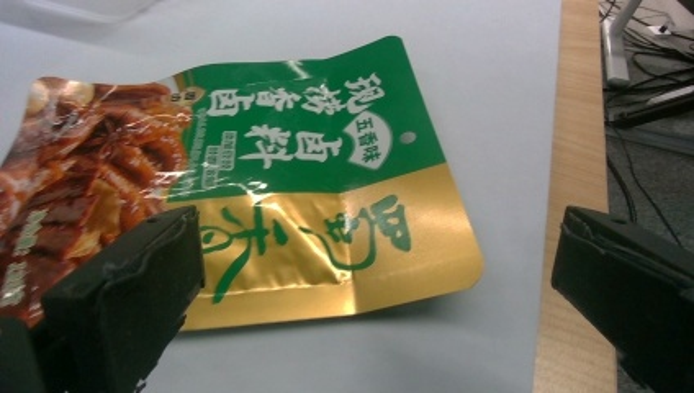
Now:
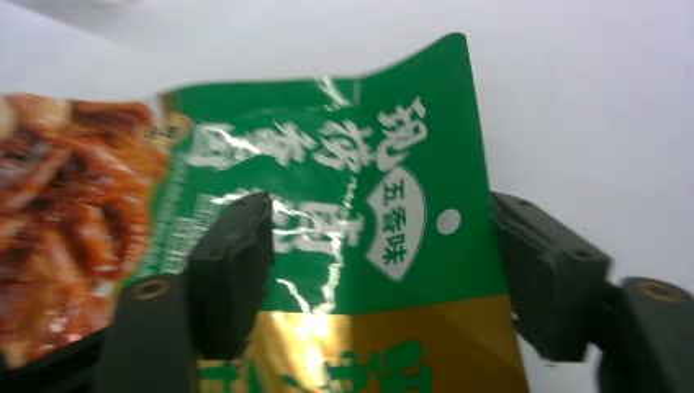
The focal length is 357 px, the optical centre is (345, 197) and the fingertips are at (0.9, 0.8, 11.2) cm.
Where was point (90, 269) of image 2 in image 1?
[142, 182]
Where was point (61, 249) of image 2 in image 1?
[113, 174]
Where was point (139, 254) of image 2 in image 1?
[183, 169]
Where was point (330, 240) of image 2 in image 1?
[319, 152]
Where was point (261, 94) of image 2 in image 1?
[255, 70]
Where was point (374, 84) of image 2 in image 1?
[338, 64]
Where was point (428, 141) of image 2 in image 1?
[385, 97]
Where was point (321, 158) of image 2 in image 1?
[307, 106]
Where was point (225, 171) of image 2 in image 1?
[237, 117]
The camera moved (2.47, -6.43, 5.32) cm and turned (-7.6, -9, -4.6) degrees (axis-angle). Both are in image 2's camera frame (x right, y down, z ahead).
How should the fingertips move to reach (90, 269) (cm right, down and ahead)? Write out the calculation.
Match in image 1: (142, 182)
Lens distortion: small
With the camera's turn undone = (142, 182) rotated by (7.6, 9, 4.6) degrees = (212, 123)
Disparity in y = 123 - 269 = -146 px
Pixels from centre = 123 - 197 = -74 px
Depth = (focal length * move down - pixels from centre * move ahead) / disparity = (357 * (-6.43) - (-74) * 5.32) / (-146) = (-2295.51 - (-393.68)) / (-146) = -1901.83 / (-146) = 13.0 cm
Right of the camera: about -9.4 cm
Down from the camera: about 2.7 cm
Offset = (right, down, depth) - fingertips = (-9.4, 2.7, 13.0) - (0.9, 0.8, 11.2) = (-10.3, 1.9, 1.8) cm
Between the fingers? no
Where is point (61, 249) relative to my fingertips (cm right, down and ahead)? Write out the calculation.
Match in image 1: (113, 174)
Lens distortion: small
With the camera's turn undone = (113, 174) rotated by (7.6, 9, 4.6) degrees = (186, 114)
Disparity in y = 114 - 249 = -135 px
Pixels from centre = 114 - 197 = -83 px
Depth = (focal length * move down - pixels from centre * move ahead) / disparity = (357 * (-6.43) - (-83) * 5.32) / (-135) = (-2295.51 - (-441.56)) / (-135) = -1853.95 / (-135) = 13.7 cm
Right of the camera: about -11.0 cm
Down from the camera: about 2.1 cm
Offset = (right, down, depth) - fingertips = (-11.0, 2.1, 13.7) - (0.9, 0.8, 11.2) = (-11.9, 1.3, 2.5) cm
Between the fingers? no
